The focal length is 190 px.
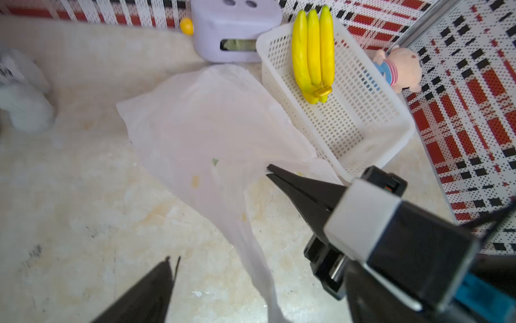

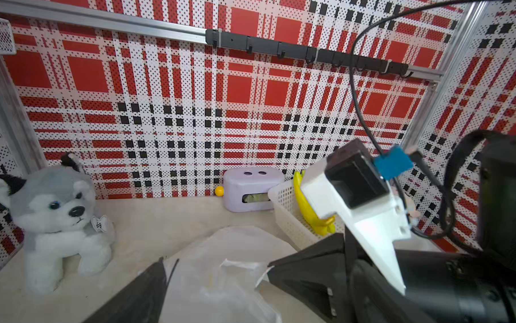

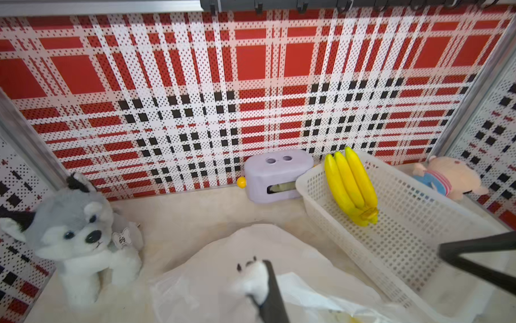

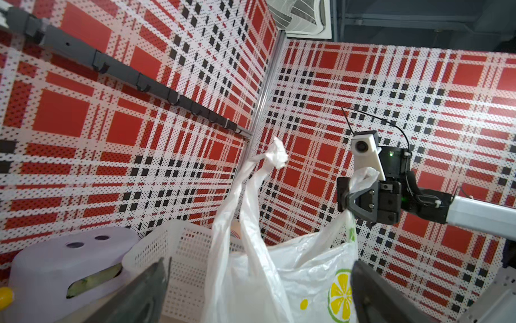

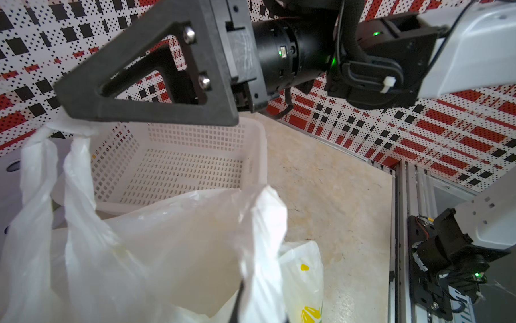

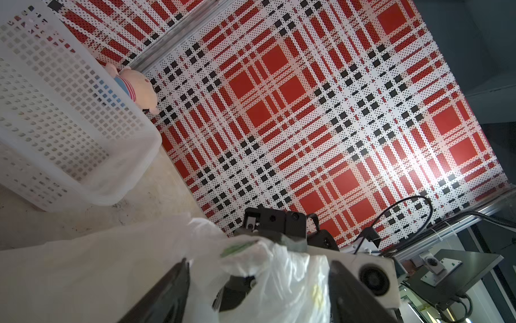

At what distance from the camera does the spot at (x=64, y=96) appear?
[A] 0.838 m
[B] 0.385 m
B
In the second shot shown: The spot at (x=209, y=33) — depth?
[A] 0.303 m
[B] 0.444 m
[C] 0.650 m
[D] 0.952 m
B
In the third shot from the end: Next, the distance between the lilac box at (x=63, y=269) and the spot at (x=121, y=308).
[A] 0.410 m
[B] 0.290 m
A
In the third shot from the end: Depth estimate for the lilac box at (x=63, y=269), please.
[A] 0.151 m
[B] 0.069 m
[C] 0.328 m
C
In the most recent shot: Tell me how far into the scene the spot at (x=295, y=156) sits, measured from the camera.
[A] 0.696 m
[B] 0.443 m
A
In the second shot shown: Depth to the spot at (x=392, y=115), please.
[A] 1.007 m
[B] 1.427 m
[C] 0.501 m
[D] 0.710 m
D
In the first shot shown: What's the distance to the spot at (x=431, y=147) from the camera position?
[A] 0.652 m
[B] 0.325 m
A
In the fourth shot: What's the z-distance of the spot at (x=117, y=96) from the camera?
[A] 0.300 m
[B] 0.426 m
B
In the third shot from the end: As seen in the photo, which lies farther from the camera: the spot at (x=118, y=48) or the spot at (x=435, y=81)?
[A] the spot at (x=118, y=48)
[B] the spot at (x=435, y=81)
B
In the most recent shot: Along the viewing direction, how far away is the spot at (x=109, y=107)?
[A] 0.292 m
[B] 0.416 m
B
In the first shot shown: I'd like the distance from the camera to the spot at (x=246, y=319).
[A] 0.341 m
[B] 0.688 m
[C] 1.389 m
A
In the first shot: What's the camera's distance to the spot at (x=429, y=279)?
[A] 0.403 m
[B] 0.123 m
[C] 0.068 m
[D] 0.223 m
C
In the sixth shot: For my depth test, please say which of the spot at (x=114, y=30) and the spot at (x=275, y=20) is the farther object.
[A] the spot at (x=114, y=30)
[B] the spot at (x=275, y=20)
B
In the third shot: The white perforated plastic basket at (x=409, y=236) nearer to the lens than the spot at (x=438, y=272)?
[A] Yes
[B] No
B
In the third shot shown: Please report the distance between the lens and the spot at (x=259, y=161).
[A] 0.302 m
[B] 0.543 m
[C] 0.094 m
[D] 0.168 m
B
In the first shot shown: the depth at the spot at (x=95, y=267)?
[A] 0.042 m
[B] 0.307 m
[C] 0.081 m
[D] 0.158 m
B
